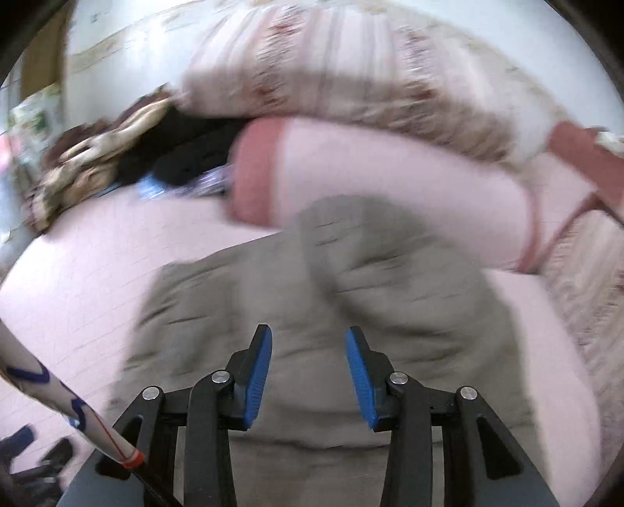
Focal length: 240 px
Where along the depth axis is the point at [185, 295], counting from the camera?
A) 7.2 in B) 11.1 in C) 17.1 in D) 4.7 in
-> A
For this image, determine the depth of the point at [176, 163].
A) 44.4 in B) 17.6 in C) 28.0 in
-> B
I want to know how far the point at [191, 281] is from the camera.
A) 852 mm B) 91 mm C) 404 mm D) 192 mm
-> D
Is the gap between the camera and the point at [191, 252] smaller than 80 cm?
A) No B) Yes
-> B
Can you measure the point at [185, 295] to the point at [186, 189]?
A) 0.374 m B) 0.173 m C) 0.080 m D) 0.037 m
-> A
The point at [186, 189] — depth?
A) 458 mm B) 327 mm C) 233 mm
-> A
